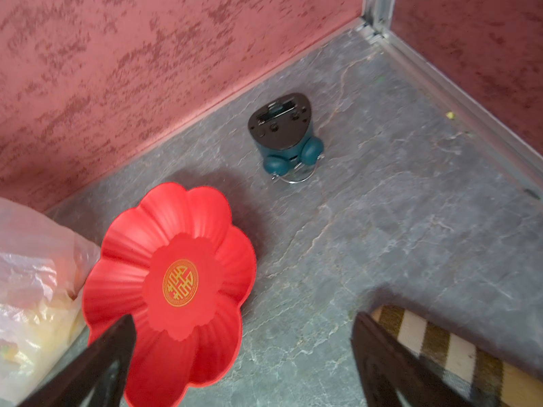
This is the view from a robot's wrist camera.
[INFO] jaw tips to the plastic bag at (x=5, y=266) forward along the gripper's axis: 15.8cm
[INFO] the plastic bag at (x=5, y=266) left/right of gripper: left
